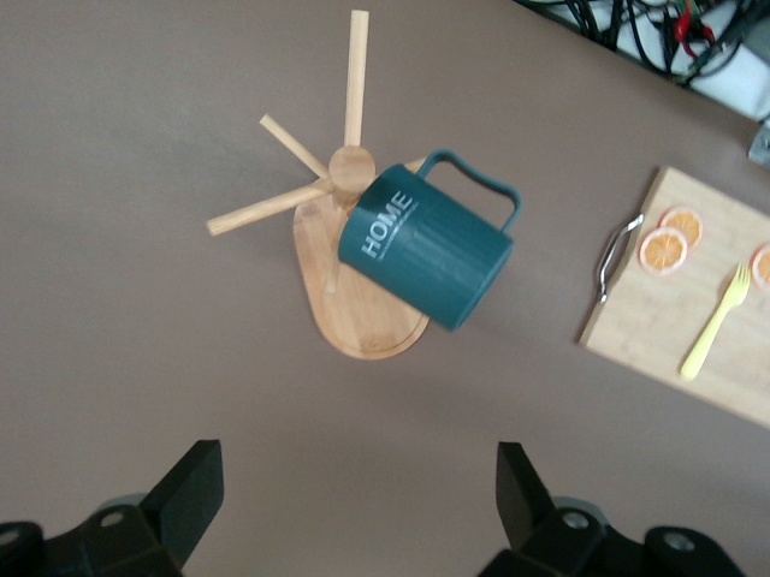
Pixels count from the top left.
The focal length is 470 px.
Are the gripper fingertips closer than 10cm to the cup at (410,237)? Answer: no
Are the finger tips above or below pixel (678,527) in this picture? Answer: above
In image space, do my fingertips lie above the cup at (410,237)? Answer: no
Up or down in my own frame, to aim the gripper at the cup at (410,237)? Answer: up
